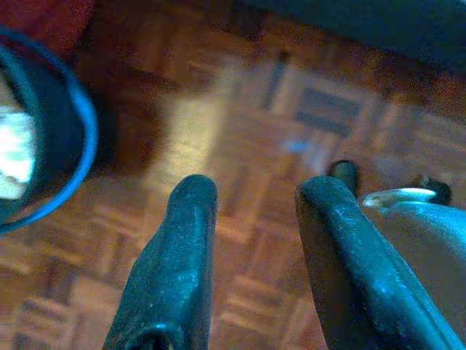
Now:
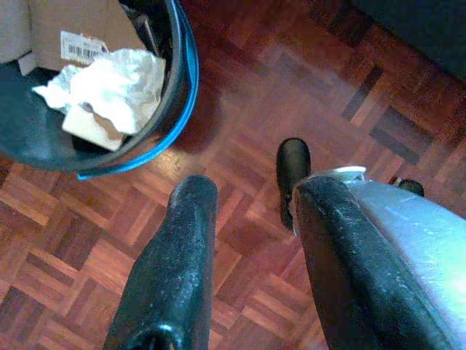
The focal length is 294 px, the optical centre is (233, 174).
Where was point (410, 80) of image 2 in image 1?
[319, 56]
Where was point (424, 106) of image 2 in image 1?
[340, 77]
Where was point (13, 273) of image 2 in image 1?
[13, 320]
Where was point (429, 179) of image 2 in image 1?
[366, 146]
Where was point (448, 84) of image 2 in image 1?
[358, 49]
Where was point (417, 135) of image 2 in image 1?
[342, 107]
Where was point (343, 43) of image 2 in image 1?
[243, 38]
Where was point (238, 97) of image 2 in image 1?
[160, 116]
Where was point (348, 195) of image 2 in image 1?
on the gripper
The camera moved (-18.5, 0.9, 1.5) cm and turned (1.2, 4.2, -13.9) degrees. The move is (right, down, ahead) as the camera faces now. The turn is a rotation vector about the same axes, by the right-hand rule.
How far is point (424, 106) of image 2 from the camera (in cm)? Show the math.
Match in image 1: (340, 77)
Lens distortion: small
With the camera's turn undone = (340, 77) rotated by (-1.2, -4.2, 13.9) degrees = (334, 111)
Shift in x = 334 - 424 = -90 px
Pixels from centre = 334 - 233 = 101 px
Depth = (focal length * move right - pixels from centre * move ahead) / shift = (294 * (-18.5) - 101 * 1.5) / (-90) = (-5439 - 151.5) / (-90) = -5590.5 / (-90) = 62.1 cm
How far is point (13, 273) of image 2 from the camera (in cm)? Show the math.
Match in image 1: (13, 320)
Lens distortion: small
With the camera's turn undone = (13, 320) rotated by (-1.2, -4.2, 13.9) degrees = (-57, 273)
Shift in x = -57 - 13 = -70 px
Pixels from centre = -57 - 233 = -290 px
Depth = (focal length * move right - pixels from centre * move ahead) / shift = (294 * (-18.5) - (-290) * 1.5) / (-70) = (-5439 - (-435)) / (-70) = -5004 / (-70) = 71.5 cm
